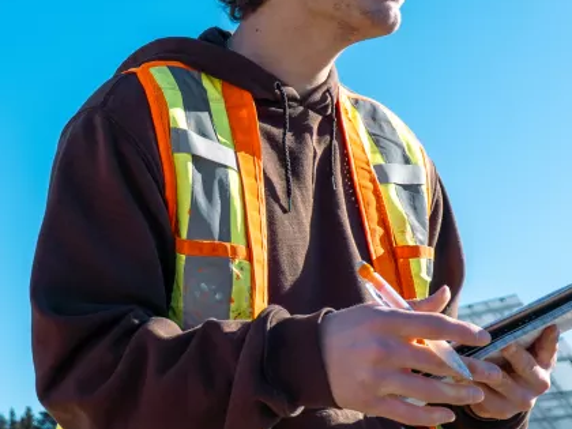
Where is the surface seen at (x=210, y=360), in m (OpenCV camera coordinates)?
(-0.10, 0.20, 1.47)

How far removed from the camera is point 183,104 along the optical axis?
191 cm

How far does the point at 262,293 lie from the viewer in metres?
1.81

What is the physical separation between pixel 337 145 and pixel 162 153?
51 cm

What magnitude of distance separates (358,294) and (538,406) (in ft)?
68.4

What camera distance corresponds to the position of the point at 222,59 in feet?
6.83

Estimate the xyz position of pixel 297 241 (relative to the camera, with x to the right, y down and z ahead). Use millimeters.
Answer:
(19, 48, 1976)

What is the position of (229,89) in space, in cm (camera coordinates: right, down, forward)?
(-11, -24, 205)

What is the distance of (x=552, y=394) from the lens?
22.1m

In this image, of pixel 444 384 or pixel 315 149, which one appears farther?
pixel 315 149

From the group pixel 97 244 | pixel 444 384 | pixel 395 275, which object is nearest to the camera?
pixel 444 384

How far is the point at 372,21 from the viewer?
2178 mm

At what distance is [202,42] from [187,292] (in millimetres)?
582

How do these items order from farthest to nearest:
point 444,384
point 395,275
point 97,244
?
1. point 395,275
2. point 97,244
3. point 444,384

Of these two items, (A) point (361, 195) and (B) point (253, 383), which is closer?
(B) point (253, 383)

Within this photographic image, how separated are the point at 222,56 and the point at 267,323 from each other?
75 cm

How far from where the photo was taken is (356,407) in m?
1.42

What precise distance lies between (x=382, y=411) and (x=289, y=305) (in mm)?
501

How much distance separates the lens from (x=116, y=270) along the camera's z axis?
5.40 feet

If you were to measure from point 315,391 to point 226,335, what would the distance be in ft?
0.49

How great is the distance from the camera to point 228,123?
197cm

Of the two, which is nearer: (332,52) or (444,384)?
(444,384)

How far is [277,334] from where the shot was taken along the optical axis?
147 centimetres
